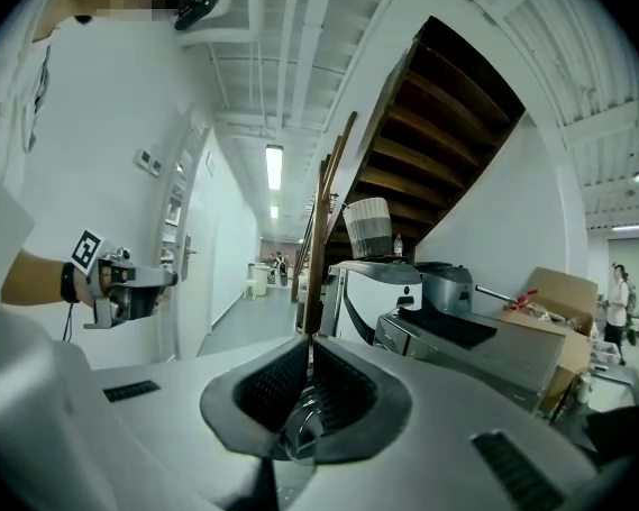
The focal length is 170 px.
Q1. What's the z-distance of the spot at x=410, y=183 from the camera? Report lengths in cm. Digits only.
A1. 147.1

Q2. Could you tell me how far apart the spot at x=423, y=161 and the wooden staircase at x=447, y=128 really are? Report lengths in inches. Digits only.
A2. 14.3

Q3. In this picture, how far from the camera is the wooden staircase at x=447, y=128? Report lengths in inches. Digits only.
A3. 40.5

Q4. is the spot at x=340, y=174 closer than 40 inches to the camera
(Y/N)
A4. N.

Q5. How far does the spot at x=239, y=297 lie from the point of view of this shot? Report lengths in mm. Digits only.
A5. 3427

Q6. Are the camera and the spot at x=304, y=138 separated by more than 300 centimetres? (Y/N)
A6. N.

